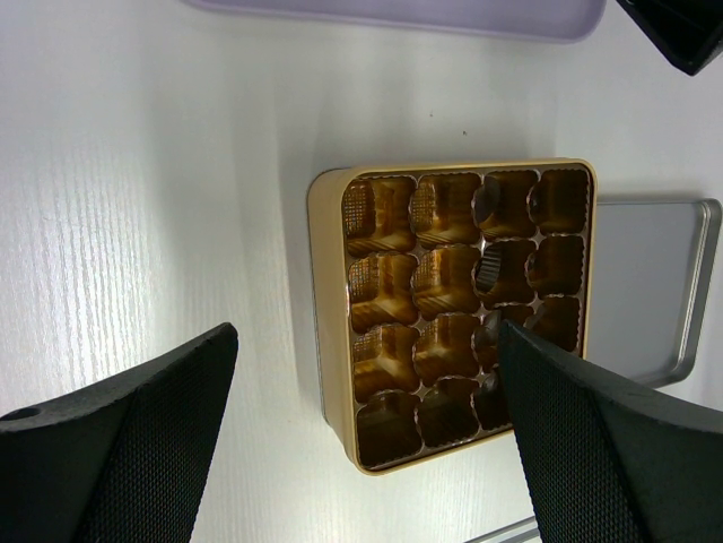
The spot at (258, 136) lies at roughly 0.254 metres from the camera.
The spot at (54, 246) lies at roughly 0.225 metres from the camera.
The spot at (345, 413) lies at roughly 0.258 metres from the camera.
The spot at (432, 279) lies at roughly 0.298 metres from the camera.
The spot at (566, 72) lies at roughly 0.331 metres from the camera.
